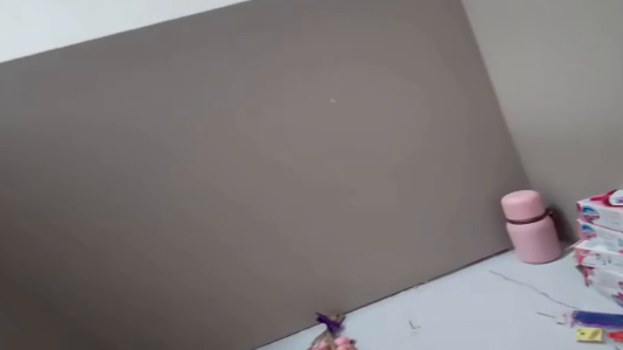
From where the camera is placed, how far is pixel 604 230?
1.137ft

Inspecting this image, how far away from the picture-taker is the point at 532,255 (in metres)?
0.53

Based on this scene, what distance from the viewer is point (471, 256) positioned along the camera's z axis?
63.5cm

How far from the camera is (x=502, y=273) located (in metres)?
0.55

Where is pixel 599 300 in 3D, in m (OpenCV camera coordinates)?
(0.377, 0.218, 0.373)

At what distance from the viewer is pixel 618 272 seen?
1.094 ft

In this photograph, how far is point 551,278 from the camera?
47.2cm

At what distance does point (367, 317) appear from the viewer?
586mm

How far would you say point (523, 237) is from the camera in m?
0.53

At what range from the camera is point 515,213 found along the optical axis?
53.6cm
